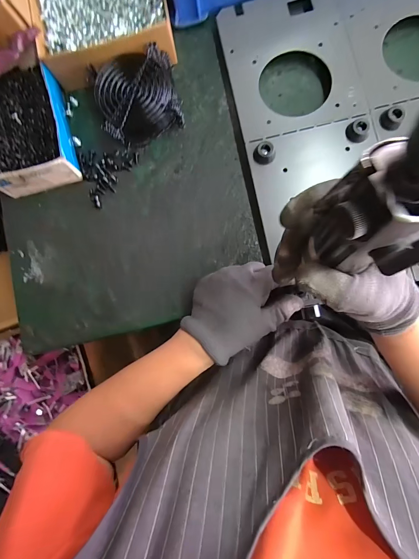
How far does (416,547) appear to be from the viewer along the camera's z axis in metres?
0.165

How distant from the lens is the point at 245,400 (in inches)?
10.65

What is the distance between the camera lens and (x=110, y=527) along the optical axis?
0.183m

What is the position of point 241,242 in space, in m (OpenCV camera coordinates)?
(0.039, -0.046, 0.355)

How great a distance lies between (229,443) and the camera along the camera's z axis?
0.226 m

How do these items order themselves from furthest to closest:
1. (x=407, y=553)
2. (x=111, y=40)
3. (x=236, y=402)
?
(x=111, y=40) → (x=236, y=402) → (x=407, y=553)

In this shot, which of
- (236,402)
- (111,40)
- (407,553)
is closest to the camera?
(407,553)

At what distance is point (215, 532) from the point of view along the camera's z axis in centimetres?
17.5

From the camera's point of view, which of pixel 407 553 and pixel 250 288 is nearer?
pixel 407 553

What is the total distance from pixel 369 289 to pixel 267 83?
31.8 cm

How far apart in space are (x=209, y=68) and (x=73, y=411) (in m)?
0.448

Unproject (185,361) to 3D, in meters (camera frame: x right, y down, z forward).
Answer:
(-0.025, 0.085, 0.298)

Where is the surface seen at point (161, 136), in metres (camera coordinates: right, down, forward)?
(-0.063, -0.188, 0.377)

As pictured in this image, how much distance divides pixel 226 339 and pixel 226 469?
106 mm

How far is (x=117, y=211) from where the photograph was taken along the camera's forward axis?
367 mm

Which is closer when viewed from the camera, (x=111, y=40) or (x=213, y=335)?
(x=213, y=335)

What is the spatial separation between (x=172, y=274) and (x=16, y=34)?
12.93 inches

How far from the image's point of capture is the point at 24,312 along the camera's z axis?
1.212ft

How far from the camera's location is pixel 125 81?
339 mm

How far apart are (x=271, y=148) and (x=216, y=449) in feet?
1.017

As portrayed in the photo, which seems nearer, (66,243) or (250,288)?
(250,288)

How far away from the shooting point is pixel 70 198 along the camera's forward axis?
377mm

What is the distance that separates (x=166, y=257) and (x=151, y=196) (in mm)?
81
